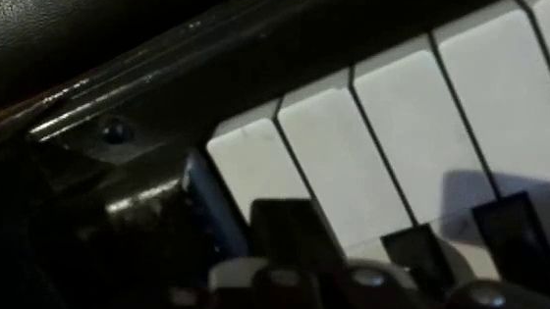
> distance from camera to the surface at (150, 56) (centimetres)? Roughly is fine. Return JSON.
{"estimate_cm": 26}
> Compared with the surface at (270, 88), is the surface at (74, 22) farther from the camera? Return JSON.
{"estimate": true}
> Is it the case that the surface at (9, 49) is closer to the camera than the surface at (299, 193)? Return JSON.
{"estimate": false}
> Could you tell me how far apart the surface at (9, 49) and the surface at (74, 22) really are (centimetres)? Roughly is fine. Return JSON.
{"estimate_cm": 6}
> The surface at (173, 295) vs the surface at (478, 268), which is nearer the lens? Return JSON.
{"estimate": "surface at (173, 295)"}
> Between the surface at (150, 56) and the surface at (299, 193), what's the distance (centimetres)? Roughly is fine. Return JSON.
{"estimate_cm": 8}
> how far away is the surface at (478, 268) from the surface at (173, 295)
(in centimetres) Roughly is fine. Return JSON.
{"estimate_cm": 13}
